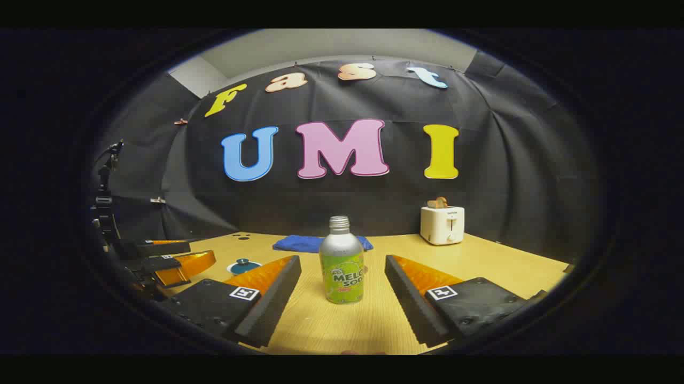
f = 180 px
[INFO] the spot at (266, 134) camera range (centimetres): 65.7
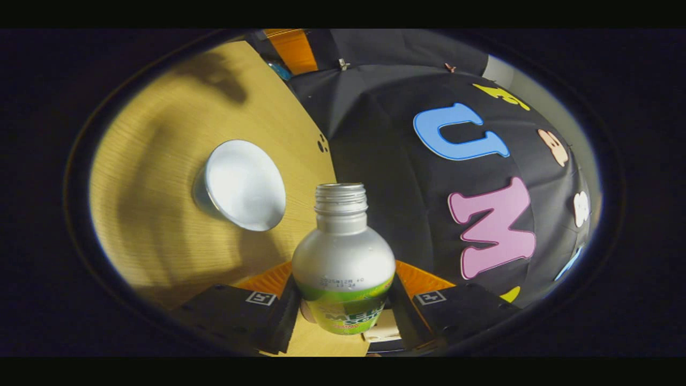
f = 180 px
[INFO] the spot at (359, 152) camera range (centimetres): 59.9
